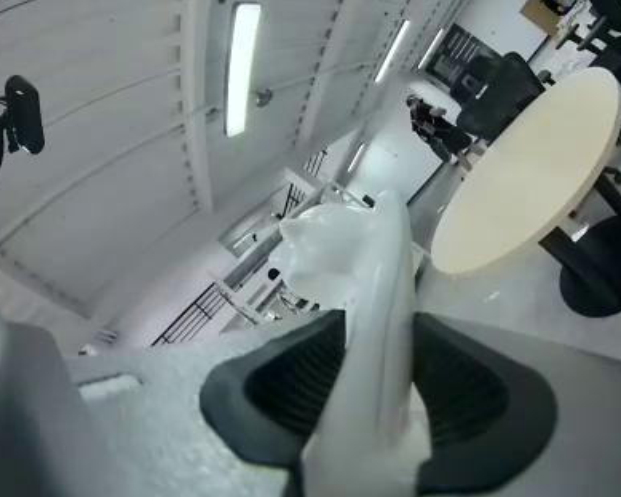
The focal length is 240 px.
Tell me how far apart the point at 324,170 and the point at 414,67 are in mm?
3196

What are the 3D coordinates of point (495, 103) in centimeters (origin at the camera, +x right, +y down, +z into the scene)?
(86.8, -68.6, 79.5)

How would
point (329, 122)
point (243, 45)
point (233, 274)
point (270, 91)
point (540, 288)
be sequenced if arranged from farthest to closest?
point (329, 122), point (233, 274), point (270, 91), point (243, 45), point (540, 288)

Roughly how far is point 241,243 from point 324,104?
6.21m

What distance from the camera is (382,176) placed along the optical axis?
530.2 centimetres

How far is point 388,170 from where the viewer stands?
515.0 cm

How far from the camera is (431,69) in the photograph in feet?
13.21

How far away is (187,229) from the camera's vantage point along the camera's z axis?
2960 millimetres

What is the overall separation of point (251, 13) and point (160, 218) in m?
2.19

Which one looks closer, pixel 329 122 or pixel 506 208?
pixel 506 208

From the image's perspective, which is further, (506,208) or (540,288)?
(540,288)

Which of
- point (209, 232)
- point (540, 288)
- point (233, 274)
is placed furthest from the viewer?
point (209, 232)

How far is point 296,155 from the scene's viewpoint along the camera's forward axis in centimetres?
376.8

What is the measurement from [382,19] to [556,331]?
428.9 centimetres

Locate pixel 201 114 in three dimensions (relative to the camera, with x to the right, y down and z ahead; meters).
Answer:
(-0.929, -1.019, 1.776)

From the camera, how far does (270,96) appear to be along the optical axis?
193.3 centimetres

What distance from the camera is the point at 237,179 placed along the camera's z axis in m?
3.27

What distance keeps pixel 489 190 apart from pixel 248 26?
170.9 cm

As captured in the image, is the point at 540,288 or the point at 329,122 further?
the point at 329,122

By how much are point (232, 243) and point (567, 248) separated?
8866 mm

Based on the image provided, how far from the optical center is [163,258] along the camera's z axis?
9.178 ft

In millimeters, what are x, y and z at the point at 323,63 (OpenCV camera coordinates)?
(38, -2305, 2530)

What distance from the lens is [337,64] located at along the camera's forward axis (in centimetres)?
281.8
